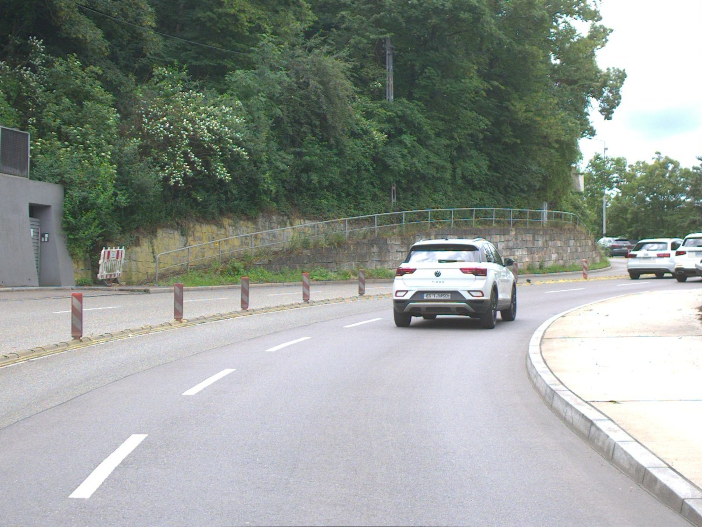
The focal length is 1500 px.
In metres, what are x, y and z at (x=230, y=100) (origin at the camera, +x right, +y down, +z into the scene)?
(-3.87, -5.19, 48.19)

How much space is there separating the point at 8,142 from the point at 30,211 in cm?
194

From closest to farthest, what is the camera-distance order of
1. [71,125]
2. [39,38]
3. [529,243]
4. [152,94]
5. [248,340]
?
[248,340] → [71,125] → [152,94] → [39,38] → [529,243]

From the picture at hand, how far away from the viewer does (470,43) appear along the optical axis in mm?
61729

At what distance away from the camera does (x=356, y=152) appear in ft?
181

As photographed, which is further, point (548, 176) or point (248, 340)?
point (548, 176)

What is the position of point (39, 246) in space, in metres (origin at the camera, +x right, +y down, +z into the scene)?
(-8.20, -0.45, 39.48)

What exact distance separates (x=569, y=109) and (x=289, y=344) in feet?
159

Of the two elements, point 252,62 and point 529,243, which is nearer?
point 252,62

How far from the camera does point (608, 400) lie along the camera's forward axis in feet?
44.2

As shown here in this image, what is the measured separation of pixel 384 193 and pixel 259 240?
854 centimetres

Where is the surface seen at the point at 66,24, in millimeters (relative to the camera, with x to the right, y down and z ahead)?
(-8926, -7436, 47130)

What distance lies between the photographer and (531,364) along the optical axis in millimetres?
19210

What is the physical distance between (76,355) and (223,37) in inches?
1403

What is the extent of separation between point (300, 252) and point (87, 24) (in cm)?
1024

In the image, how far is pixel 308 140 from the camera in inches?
2095

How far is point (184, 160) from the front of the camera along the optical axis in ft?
150

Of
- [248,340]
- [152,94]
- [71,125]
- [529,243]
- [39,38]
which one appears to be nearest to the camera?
[248,340]

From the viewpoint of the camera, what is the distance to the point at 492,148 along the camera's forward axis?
2608 inches

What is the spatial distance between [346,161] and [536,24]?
1810 centimetres

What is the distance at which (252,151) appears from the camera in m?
47.8

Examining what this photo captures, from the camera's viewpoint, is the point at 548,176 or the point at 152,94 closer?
the point at 152,94

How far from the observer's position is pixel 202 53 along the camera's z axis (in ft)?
176
